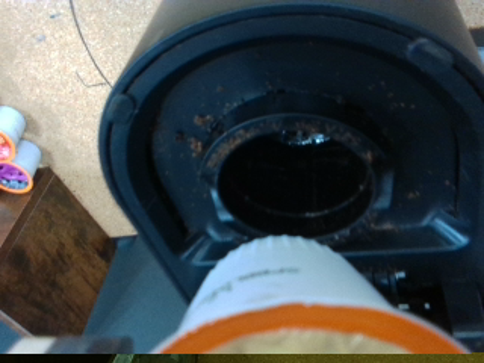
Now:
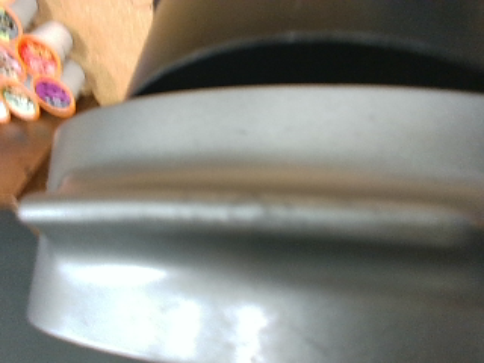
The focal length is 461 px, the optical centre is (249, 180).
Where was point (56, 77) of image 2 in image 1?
[11, 161]
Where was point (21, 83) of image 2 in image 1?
out of view
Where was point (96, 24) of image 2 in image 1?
[48, 105]
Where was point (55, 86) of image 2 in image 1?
[11, 170]
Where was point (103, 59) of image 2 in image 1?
[59, 137]
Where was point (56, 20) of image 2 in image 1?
[7, 105]
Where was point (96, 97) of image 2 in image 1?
[55, 173]
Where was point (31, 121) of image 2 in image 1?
out of view
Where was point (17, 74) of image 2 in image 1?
out of view
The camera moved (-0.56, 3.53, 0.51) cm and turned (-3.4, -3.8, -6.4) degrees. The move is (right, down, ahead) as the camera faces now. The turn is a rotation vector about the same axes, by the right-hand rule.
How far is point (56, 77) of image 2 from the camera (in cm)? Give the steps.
Match in image 1: (11, 161)
Lens distortion: small
Without the rotation = (11, 161) rotated by (3.4, 3.8, 6.4) degrees = (52, 110)
Disparity in y = 110 − 77 = 33 px
Pixels from centre = 110 − 180 = -70 px
Depth = (focal length × move down − pixels from centre × move ahead) / disparity = (461 × 3.53 − (-70) × 0.51) / 33 = (1627.33 − (-35.7)) / 33 = 1663.03 / 33 = 50.4 cm
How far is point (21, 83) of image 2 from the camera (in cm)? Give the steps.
Match in image 1: out of view, so can't triangulate
Depth by eye ≈ 52.6 cm
